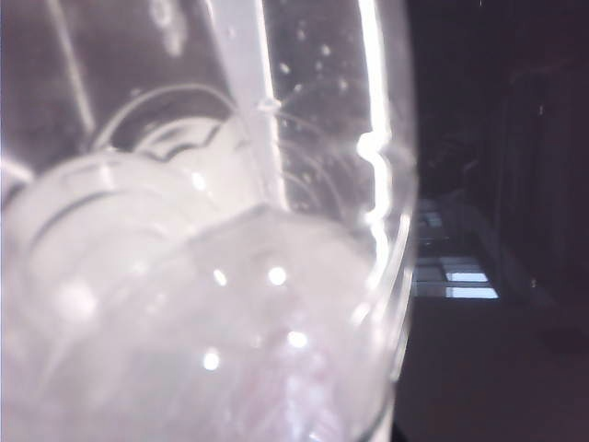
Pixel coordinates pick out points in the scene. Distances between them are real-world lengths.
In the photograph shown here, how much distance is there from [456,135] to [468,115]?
24 mm

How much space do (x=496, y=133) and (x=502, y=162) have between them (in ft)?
0.111

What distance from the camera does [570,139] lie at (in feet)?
1.471

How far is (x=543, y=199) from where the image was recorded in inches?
18.50

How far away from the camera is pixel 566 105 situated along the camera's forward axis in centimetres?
44.0

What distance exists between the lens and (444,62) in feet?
1.448

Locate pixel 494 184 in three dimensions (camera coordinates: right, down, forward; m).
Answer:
(0.220, -0.039, 0.474)

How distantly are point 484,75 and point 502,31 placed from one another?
4.5 cm

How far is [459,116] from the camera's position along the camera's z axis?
45.7cm

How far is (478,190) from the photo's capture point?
18.81 inches

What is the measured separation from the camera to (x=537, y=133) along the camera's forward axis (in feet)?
1.482

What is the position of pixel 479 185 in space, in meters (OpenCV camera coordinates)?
(0.203, -0.039, 0.476)

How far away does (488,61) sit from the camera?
1.437 ft

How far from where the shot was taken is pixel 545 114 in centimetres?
44.5

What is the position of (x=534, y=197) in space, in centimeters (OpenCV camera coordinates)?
(26.2, -2.5, 47.1)
